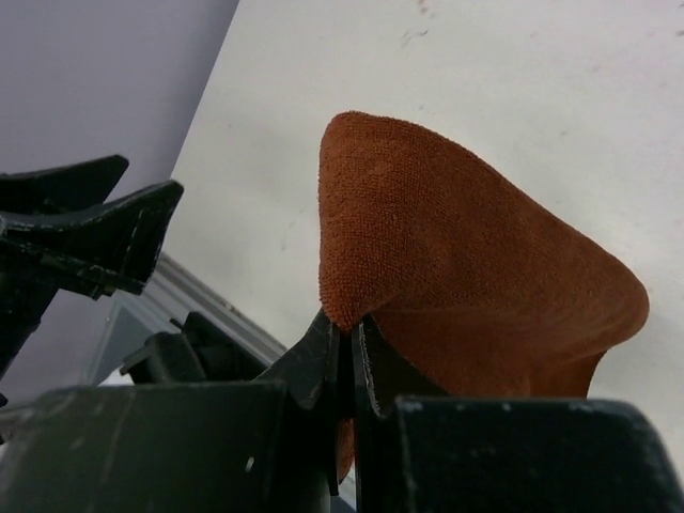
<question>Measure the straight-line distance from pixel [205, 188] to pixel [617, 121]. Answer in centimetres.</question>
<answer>Best guess: 54.2 cm.</answer>
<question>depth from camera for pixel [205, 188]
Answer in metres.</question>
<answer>That's 0.649 m.</answer>
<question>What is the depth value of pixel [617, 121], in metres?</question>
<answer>Depth: 0.402 m.</answer>
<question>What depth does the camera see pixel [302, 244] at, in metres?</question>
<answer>It's about 0.562 m away.</answer>
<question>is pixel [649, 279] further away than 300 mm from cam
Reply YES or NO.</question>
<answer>YES</answer>
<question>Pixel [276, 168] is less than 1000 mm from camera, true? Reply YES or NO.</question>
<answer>YES</answer>
